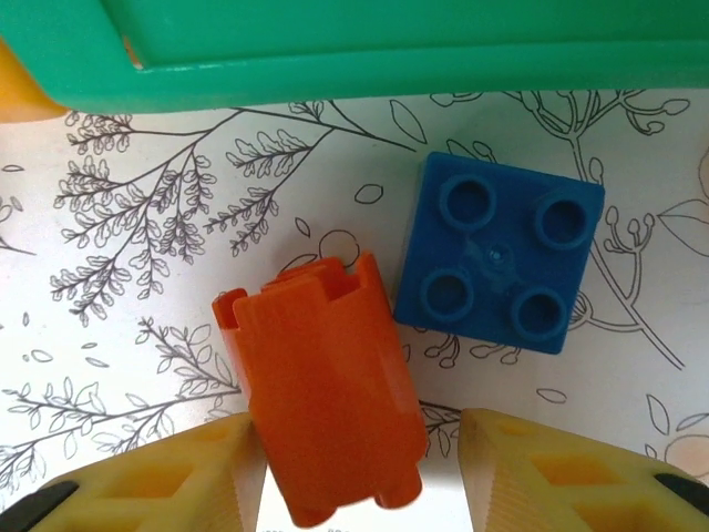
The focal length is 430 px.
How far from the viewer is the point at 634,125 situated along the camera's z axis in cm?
9.0

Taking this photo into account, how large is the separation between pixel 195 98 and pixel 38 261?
0.224ft

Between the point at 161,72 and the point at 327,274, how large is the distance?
0.128ft

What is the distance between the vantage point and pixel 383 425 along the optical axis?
0.244 ft

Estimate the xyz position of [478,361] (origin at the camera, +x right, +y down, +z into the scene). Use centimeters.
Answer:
(2.7, 2.2, 9.8)

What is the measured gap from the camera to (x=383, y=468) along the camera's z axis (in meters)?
0.074

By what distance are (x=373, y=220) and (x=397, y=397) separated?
0.039 m

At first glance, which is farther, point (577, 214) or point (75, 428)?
point (75, 428)

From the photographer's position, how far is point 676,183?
3.57 inches

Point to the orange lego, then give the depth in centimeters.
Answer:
(322,378), 7.2 centimeters

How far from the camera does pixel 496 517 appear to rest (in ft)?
0.235

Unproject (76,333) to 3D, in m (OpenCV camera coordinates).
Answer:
(-0.068, 0.016, 0.103)

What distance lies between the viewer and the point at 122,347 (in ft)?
0.338

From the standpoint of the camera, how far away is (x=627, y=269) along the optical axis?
0.307 feet

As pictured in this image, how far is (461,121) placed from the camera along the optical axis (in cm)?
9.2

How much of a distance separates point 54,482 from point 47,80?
5.9cm

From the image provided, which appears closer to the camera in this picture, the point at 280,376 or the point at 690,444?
the point at 280,376

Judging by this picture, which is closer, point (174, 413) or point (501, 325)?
point (501, 325)
